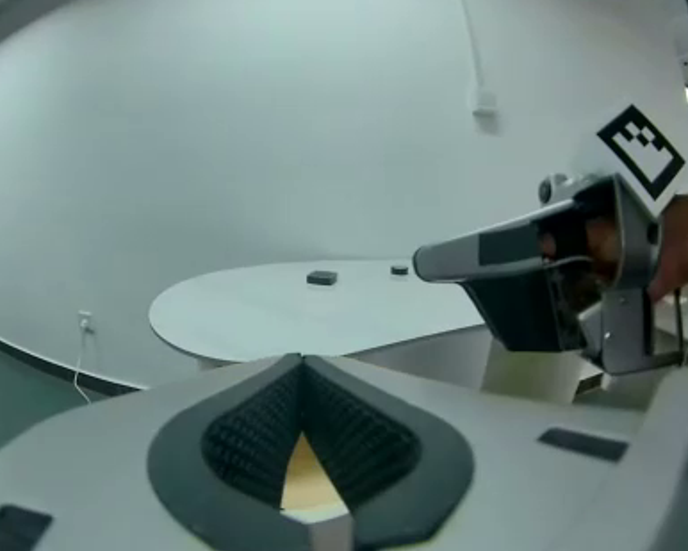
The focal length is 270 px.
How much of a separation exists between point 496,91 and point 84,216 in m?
1.878

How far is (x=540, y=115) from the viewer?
0.899 m

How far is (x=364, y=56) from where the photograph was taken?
2.626 feet

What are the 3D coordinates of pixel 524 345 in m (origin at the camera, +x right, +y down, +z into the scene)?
(0.129, 0.053, 0.182)

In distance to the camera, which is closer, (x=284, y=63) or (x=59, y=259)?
(x=284, y=63)

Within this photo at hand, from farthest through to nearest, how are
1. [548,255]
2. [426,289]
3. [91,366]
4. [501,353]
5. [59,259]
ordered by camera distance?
[91,366]
[59,259]
[501,353]
[426,289]
[548,255]

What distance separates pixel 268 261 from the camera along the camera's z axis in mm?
971

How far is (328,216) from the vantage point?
3.097 ft

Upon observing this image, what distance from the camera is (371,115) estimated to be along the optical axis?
861 millimetres

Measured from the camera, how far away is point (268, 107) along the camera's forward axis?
2.713ft

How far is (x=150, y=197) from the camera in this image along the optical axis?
0.879 meters

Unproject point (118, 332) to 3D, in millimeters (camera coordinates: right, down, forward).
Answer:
(-1038, 319, 1018)

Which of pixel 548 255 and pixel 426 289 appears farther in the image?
pixel 426 289

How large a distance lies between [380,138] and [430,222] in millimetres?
356

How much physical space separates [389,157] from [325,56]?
0.461m

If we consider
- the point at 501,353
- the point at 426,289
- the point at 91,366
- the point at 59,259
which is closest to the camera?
the point at 426,289

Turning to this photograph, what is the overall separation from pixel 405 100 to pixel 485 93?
0.319 meters

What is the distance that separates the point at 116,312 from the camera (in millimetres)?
994

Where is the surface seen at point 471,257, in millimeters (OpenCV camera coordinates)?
(78, -9, 160)

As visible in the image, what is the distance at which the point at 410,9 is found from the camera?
0.756 meters

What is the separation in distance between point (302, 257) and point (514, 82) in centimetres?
112.3

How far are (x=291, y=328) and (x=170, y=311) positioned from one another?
0.243 metres

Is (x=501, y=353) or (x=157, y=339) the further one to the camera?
(x=157, y=339)
